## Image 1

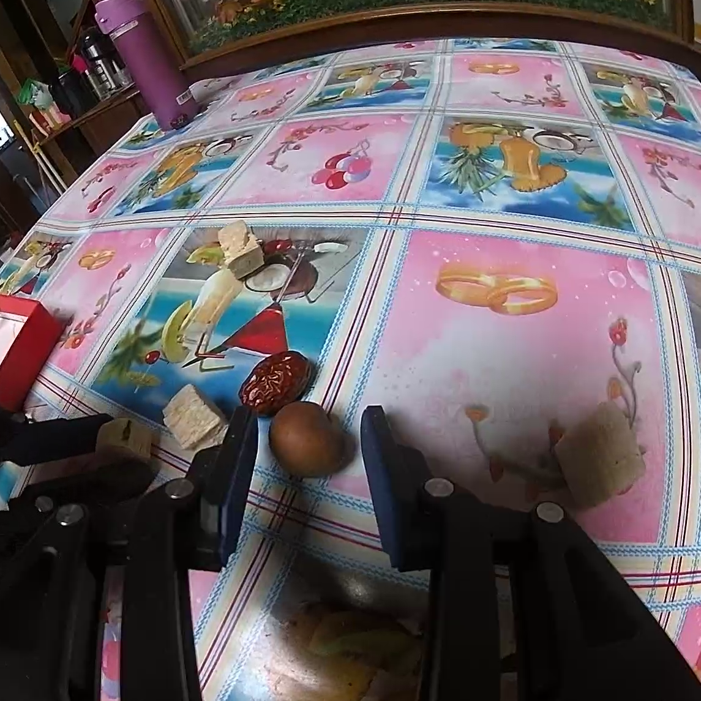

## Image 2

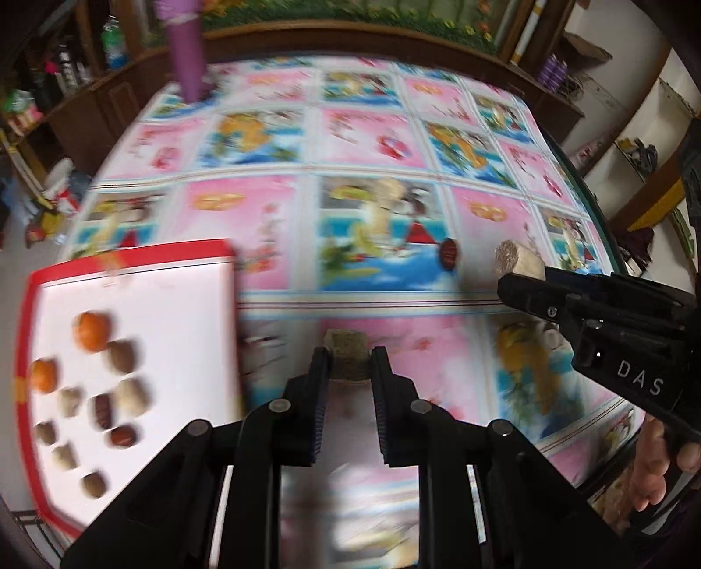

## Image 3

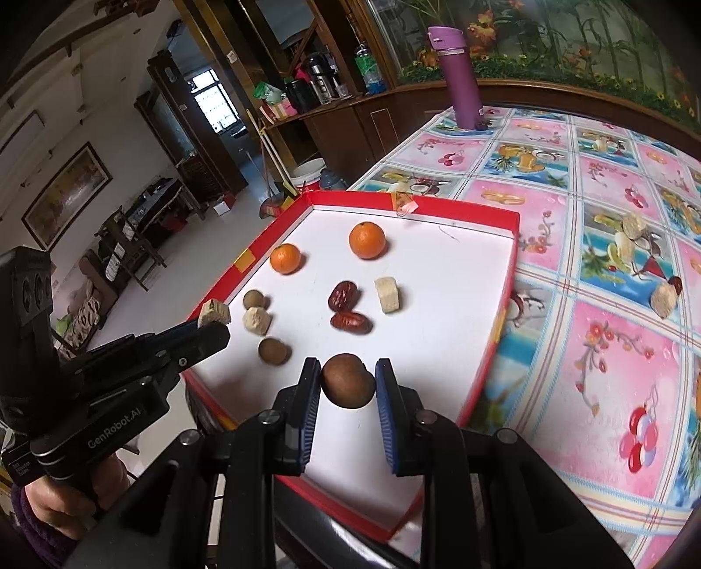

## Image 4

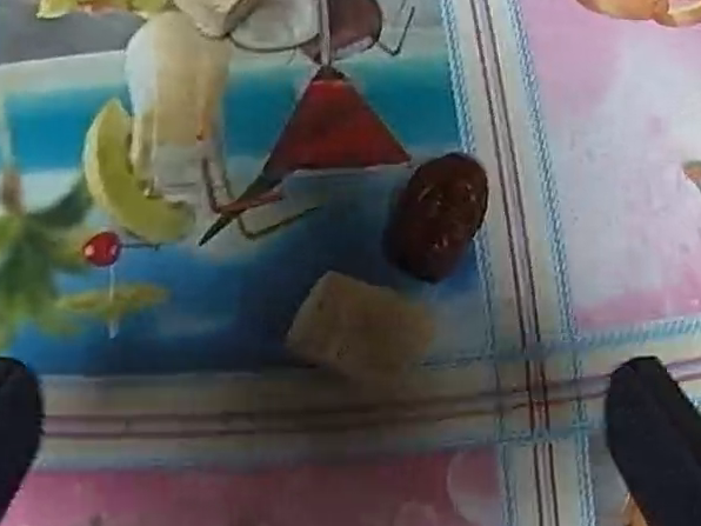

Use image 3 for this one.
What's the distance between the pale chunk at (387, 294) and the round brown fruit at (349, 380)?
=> 9.0cm
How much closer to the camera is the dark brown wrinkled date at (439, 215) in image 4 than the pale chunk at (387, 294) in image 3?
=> 3.3cm
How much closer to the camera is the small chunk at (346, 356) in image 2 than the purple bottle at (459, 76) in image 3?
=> 22.6cm
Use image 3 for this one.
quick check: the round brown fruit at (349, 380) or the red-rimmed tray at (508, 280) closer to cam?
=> The round brown fruit
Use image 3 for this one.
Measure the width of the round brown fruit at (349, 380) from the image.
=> 2.2cm
